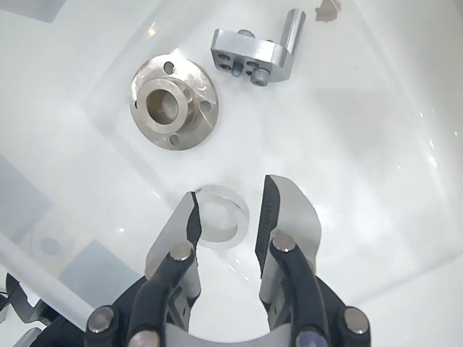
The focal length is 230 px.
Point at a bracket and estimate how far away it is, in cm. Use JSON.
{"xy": [250, 57], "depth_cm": 11.0}
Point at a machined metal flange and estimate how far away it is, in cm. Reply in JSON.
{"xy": [174, 107], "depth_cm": 14.0}
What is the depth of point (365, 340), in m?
0.064
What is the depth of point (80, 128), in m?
0.165
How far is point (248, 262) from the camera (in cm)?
20.0
